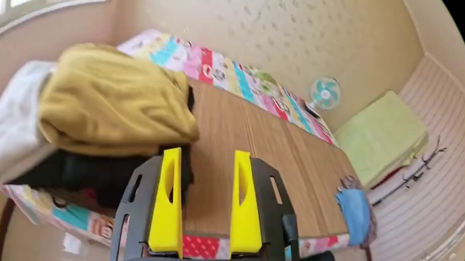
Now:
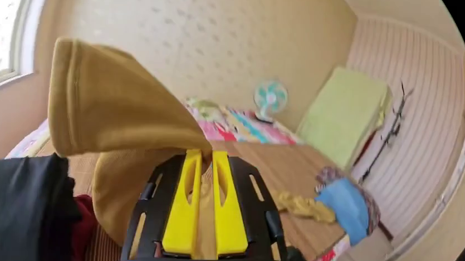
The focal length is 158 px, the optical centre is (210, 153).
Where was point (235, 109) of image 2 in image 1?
[290, 92]
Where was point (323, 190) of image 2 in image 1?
[343, 191]
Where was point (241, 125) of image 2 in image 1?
[293, 109]
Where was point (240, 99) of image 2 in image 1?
[296, 84]
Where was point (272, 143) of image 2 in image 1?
[314, 135]
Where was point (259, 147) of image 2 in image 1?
[305, 134]
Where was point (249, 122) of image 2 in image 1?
[299, 108]
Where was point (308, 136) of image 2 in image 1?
[343, 142]
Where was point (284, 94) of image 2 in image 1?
[338, 96]
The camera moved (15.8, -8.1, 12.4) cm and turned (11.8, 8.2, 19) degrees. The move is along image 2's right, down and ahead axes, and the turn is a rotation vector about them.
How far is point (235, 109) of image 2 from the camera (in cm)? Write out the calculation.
Same point in image 1: (290, 92)
Lens distortion: too large to triangulate
Estimated depth ≈ 171.0 cm
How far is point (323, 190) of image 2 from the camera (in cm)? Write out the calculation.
Same point in image 1: (343, 191)
Lens distortion: too large to triangulate
Estimated depth ≈ 70.5 cm
